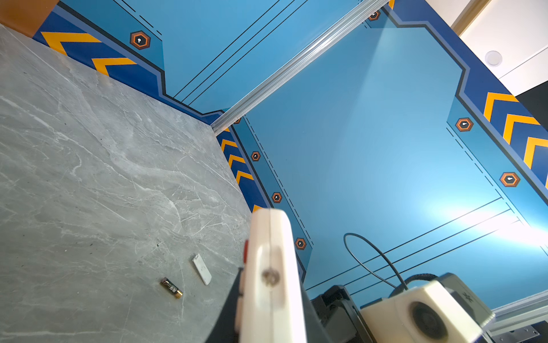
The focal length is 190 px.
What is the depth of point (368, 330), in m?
0.178
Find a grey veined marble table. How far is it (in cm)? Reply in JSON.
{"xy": [89, 177], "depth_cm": 31.5}
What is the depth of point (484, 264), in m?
0.587
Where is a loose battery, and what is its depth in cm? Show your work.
Location: (171, 287)
Edges: (162, 279), (181, 296)
Size in the image = √((181 − 162)² + (296 − 279)²) = 25 px
Real size ≈ 4.6 cm
Depth = focal length × real size / size in the image = 190 × 4.6 / 25 = 35.0 cm
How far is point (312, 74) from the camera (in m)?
0.809
